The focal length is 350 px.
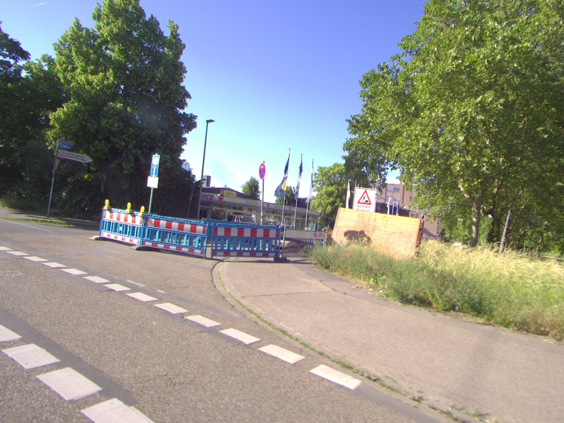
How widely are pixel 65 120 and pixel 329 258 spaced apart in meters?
15.3

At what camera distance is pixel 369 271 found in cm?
843

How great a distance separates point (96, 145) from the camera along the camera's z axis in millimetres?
19065

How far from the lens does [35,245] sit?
9.31 m

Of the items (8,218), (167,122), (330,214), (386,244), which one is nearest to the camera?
(386,244)

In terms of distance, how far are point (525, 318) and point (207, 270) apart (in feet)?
22.0

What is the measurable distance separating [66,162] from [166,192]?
527 cm

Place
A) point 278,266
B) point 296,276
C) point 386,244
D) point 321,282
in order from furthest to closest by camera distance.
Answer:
point 386,244
point 278,266
point 296,276
point 321,282

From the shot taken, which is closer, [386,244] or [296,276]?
[296,276]

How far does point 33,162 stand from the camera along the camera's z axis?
19.8 m

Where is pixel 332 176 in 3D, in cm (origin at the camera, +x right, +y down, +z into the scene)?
(1032, -672, 6994)

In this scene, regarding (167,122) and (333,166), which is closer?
(167,122)

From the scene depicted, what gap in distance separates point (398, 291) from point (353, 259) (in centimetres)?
257

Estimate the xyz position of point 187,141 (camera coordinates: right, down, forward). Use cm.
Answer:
(-614, -439, 2339)

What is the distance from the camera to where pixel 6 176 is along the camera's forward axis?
23.5 meters

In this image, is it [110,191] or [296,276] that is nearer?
[296,276]

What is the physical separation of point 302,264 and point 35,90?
70.3 feet

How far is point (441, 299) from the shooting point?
20.9ft

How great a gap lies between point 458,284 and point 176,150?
19.6 meters

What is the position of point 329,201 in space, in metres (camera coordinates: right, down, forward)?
(8.58, -1.65, 61.82)

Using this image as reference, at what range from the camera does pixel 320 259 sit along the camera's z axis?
986cm

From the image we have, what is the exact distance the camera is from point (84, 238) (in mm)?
12281

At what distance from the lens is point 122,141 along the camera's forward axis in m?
19.6
